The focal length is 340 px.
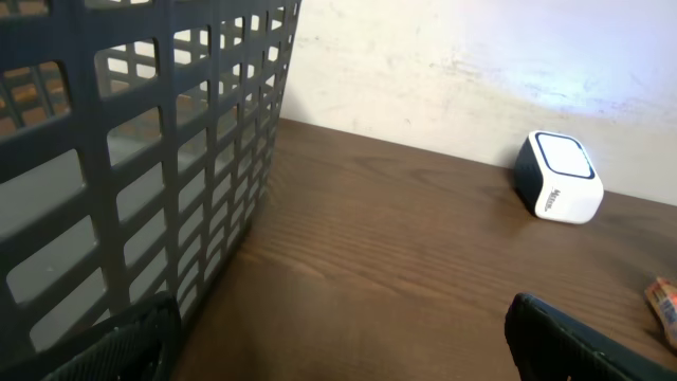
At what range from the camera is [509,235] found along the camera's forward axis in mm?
434

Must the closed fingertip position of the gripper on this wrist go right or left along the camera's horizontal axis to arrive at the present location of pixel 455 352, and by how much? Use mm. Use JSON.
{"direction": "right", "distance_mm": 95}

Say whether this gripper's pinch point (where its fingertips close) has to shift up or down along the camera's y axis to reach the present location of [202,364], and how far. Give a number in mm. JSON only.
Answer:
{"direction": "down", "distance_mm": 88}

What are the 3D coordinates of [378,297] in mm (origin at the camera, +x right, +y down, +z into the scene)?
(34, 98, 317)

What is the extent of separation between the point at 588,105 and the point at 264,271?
21.47 inches

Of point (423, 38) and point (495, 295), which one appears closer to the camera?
point (495, 295)

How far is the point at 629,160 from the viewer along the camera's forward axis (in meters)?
0.56

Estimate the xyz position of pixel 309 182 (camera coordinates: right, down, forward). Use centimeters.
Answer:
(-4.2, -1.2, 46.2)

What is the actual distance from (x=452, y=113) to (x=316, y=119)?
23.6 cm

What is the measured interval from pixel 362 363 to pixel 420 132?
17.02 inches

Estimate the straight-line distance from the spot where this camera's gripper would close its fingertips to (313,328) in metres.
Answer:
0.20

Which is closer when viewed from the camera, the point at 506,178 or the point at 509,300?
the point at 509,300

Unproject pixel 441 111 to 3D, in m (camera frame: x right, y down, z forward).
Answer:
(0.169, -0.134, 0.577)

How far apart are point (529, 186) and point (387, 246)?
0.26 m

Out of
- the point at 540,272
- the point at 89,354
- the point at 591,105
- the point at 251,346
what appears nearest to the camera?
the point at 89,354

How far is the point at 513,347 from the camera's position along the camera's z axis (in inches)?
3.65

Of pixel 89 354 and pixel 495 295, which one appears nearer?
pixel 89 354

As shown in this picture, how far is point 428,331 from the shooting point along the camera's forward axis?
0.970ft

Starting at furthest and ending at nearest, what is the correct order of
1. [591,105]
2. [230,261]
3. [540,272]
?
1. [591,105]
2. [540,272]
3. [230,261]

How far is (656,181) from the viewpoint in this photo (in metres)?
0.57

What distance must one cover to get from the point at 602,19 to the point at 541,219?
290 mm

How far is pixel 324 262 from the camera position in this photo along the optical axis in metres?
0.34

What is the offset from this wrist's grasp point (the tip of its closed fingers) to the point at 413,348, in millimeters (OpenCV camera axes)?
(60, 95, 184)

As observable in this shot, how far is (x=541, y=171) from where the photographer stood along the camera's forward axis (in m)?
0.46

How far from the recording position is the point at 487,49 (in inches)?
20.35

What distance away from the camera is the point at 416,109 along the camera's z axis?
1.915 ft

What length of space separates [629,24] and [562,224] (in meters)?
0.29
